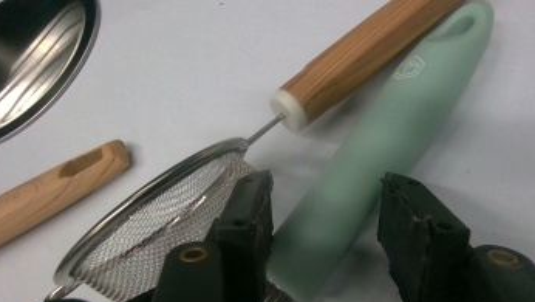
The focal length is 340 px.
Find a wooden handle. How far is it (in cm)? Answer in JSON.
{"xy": [33, 202], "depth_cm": 15.5}
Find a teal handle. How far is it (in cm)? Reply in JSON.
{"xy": [385, 143], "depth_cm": 9.5}
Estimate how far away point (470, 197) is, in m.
0.115
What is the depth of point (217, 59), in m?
0.176
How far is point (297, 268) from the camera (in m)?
0.089
